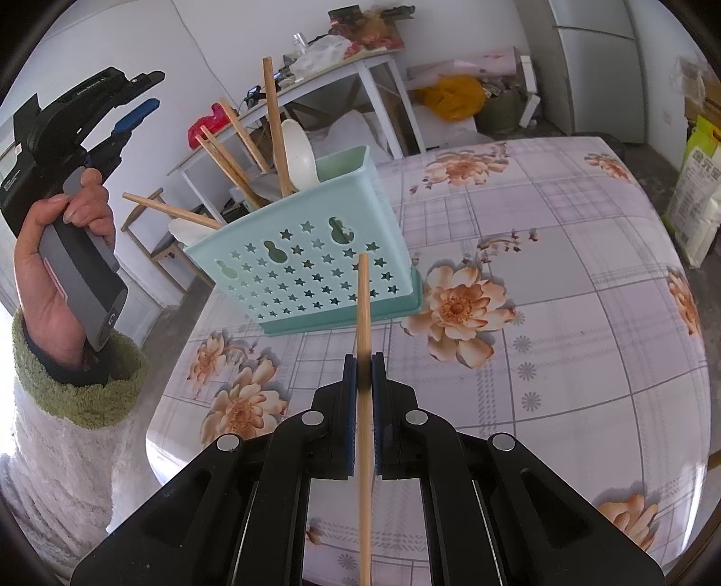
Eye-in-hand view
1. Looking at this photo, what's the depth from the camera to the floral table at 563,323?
That's 6.9 inches.
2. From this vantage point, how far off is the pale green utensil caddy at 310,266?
It's about 8.7 inches away.
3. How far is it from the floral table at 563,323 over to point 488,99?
Approximately 64.2 inches.
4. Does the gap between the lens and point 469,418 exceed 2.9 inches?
yep
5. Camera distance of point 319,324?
Roughly 10.9 inches.
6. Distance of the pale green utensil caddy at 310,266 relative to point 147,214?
~76.2 inches
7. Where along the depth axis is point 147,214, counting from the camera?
It's roughly 55.4 inches from the lens.
